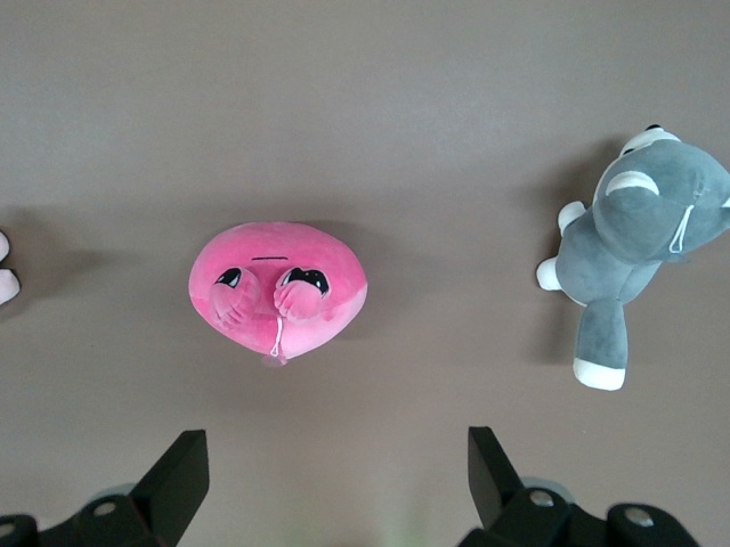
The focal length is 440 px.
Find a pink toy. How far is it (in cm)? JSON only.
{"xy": [277, 285], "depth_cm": 39.4}
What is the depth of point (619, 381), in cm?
47.2
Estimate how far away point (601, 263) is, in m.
0.465
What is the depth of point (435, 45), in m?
0.492
